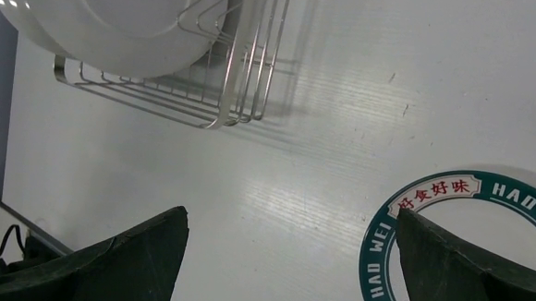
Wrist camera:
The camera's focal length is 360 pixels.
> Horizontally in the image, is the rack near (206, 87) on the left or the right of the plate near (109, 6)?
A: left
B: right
B
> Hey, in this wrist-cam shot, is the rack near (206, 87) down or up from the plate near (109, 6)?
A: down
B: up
A
